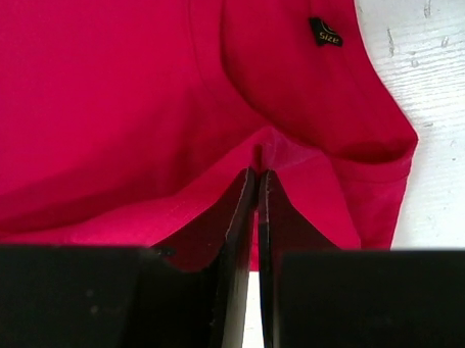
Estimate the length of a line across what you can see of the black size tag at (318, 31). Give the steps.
Actual span ≈ 1.8 cm
Edges: (310, 23), (334, 45)
Span in pixels = √((334 − 310)² + (45 − 23)²) = 33 px
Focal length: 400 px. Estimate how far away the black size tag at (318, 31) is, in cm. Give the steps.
Distance from the camera = focal length × actual span ÷ span in pixels = 400 × 1.8 ÷ 33 = 21.8 cm
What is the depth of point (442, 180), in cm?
24.9
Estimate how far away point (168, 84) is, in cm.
25.3
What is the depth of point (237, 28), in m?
0.229
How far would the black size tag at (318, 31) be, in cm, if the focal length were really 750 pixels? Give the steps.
Distance from the camera = focal length × actual span ÷ span in pixels = 750 × 1.8 ÷ 33 = 40.9 cm
